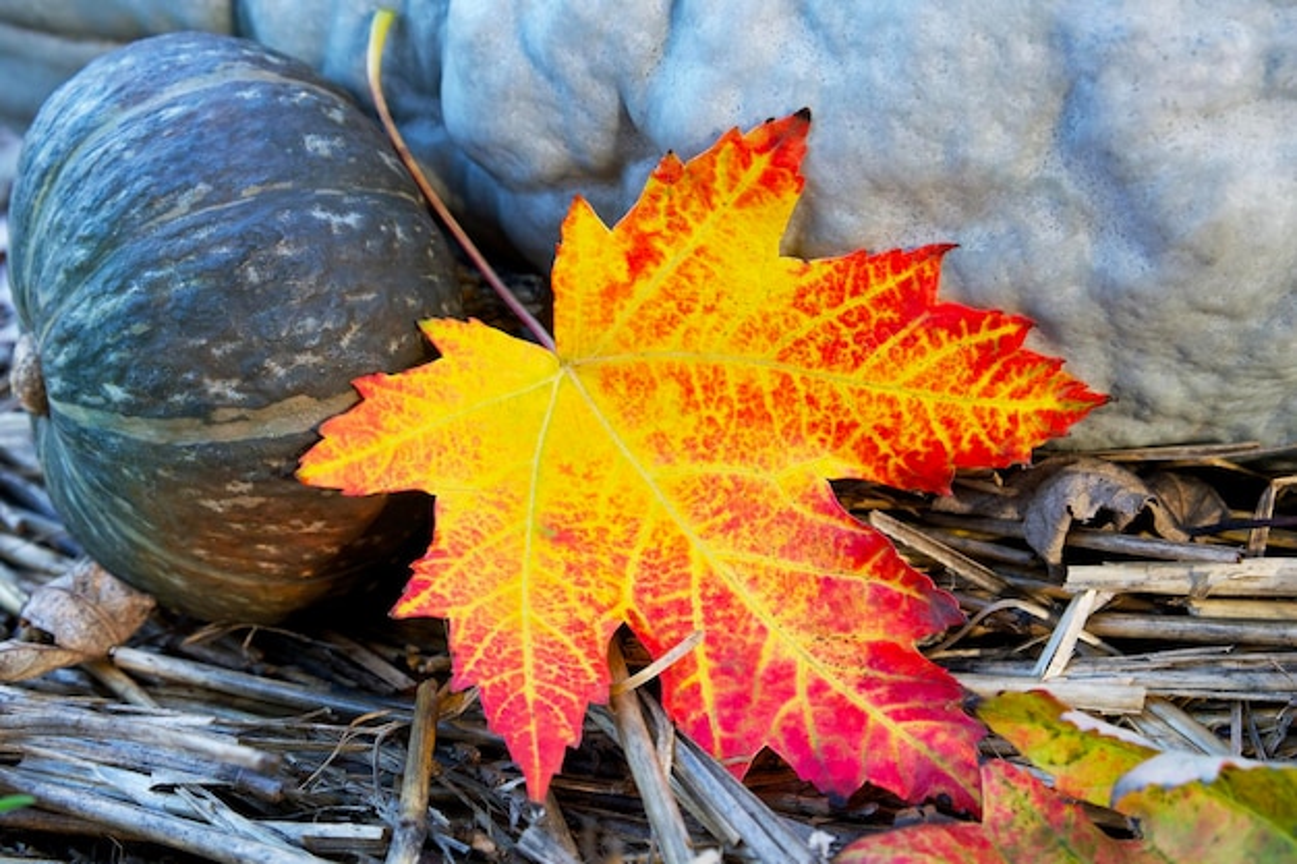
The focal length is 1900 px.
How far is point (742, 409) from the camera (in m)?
0.31
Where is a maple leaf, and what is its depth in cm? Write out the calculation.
Location: (709, 479)
Edge pixels: (305, 479), (1101, 398)
Size in the image = sqrt((1101 - 305)**2 + (479 - 398)**2) = 800 px
Actual size ~ 12.8 cm
Depth = focal length * actual size / size in the image = 1900 * 12.8 / 800 = 30.4 cm
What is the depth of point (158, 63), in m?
0.36
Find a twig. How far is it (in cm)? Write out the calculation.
Location: (253, 684)
Edge pixels: (110, 655), (409, 715)
Size in the image = sqrt((409 - 110)**2 + (715 - 655)**2) = 305 px
Actual size ~ 5.6 cm
Depth = focal length * actual size / size in the image = 1900 * 5.6 / 305 = 34.9 cm
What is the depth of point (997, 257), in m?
0.32
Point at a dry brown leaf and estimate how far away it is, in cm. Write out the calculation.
Location: (1090, 506)
Edge pixels: (1024, 514), (1157, 498)
Size in the image = sqrt((1157 - 1024)**2 + (514 - 498)**2) = 134 px
Actual size ~ 2.3 cm
Depth = focal length * actual size / size in the image = 1900 * 2.3 / 134 = 32.6 cm
